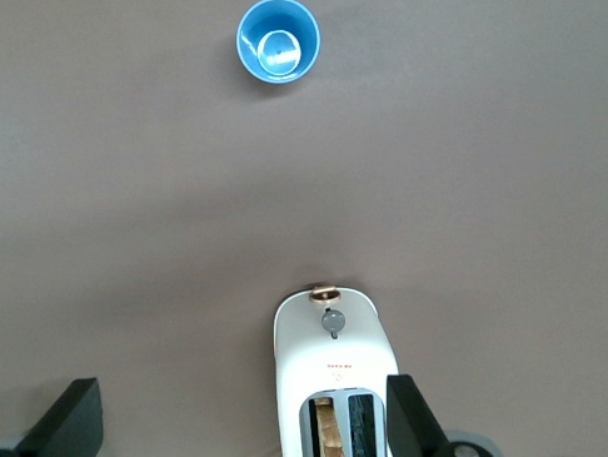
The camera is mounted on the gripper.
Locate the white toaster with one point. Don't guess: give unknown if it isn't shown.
<328, 388>
